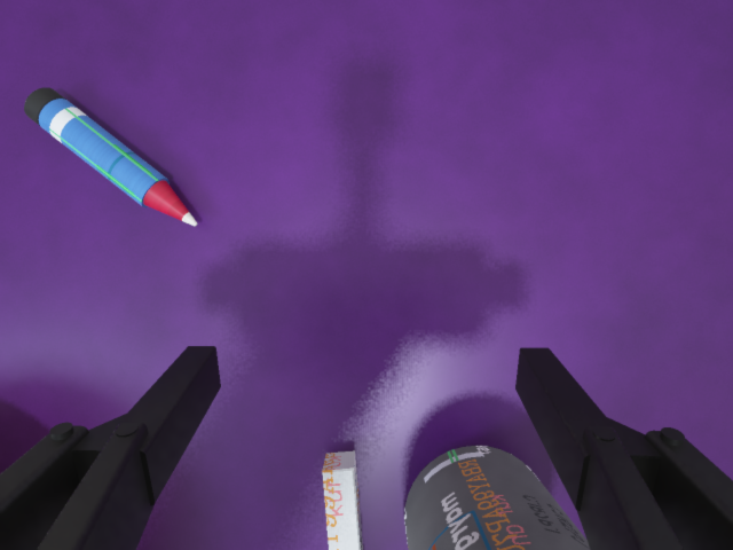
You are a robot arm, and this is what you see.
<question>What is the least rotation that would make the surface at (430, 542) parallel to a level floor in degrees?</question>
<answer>90 deg</answer>
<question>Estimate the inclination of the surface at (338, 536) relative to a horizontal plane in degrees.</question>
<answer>0 deg</answer>
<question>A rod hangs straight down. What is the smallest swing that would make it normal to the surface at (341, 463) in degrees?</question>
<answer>89 deg</answer>
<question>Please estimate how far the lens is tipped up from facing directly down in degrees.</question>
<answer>1 deg</answer>
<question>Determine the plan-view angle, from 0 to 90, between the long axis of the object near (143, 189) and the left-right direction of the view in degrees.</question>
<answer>38 deg</answer>
